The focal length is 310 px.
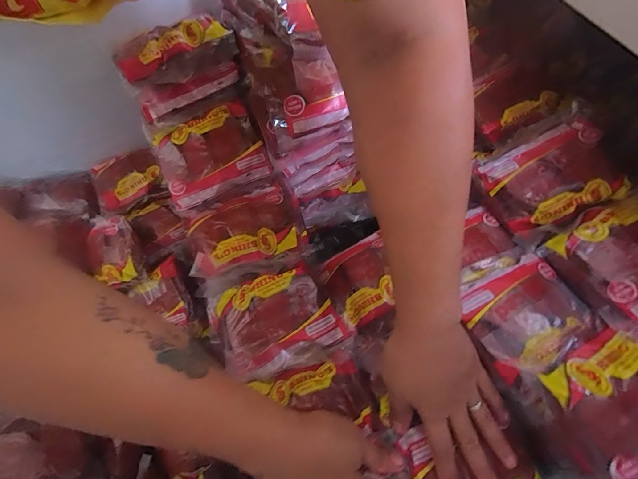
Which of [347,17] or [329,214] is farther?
[329,214]

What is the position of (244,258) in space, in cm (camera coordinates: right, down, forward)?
(-8.3, 2.1, 35.4)

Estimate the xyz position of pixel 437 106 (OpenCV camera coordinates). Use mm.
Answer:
(71, -79, 188)

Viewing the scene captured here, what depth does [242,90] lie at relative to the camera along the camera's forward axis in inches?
15.24

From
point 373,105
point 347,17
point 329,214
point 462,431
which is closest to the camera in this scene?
point 347,17

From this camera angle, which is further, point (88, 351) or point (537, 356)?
point (537, 356)

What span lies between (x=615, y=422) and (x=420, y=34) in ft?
1.032

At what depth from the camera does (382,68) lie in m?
0.190

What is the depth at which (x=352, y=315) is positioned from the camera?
344mm

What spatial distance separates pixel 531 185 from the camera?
0.345 metres

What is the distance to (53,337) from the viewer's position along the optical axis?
0.605 ft

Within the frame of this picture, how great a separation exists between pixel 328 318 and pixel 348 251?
94mm

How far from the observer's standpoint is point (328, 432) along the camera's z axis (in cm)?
26.4

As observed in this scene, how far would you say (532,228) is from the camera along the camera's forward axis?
352 mm

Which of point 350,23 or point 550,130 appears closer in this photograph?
point 350,23

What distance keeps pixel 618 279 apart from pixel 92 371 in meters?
0.430

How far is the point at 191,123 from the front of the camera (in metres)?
0.374

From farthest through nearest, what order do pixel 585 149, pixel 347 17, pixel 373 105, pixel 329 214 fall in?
pixel 329 214 > pixel 585 149 > pixel 373 105 > pixel 347 17

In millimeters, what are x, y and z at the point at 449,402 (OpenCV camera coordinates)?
(115, 143, 276)

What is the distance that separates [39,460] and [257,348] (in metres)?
0.253

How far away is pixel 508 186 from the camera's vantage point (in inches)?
14.09

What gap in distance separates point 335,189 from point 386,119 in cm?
28.5

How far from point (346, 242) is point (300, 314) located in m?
0.280
